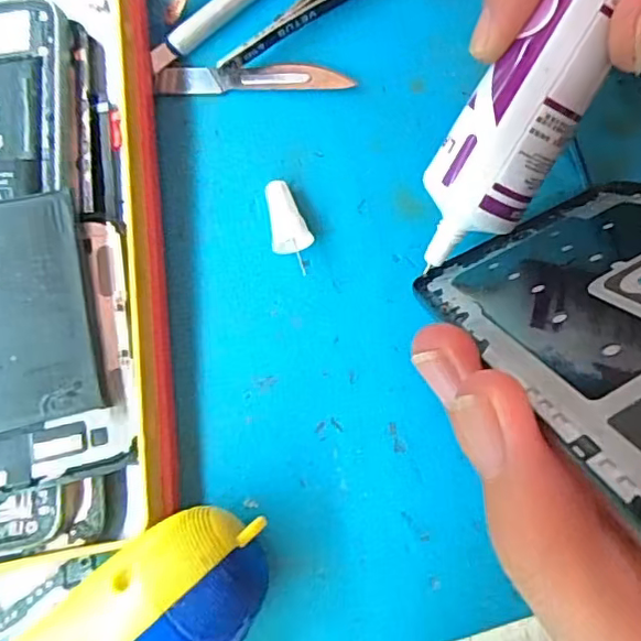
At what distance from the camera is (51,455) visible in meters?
0.186

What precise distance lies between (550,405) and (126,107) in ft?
0.551

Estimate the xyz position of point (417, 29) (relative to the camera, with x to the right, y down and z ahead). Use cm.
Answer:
(3.3, -9.9, 19.5)

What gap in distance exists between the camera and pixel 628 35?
11.5cm

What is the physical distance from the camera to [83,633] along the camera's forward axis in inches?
6.47

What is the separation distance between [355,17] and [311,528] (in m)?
0.160

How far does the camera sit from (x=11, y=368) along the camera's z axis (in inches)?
7.19

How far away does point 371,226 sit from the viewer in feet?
0.635

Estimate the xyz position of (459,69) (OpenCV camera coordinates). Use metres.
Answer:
(0.046, -0.084, 0.191)

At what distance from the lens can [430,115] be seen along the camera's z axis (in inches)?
7.56

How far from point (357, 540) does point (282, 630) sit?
29 mm

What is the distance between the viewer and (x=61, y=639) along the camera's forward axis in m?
0.167

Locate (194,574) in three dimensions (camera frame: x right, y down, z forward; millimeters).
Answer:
(-25, 55, 162)

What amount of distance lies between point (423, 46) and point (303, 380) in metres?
0.115

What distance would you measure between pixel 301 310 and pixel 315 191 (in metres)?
0.038

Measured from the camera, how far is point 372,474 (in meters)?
0.188

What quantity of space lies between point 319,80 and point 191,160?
49mm

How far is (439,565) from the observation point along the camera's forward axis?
18.0 centimetres
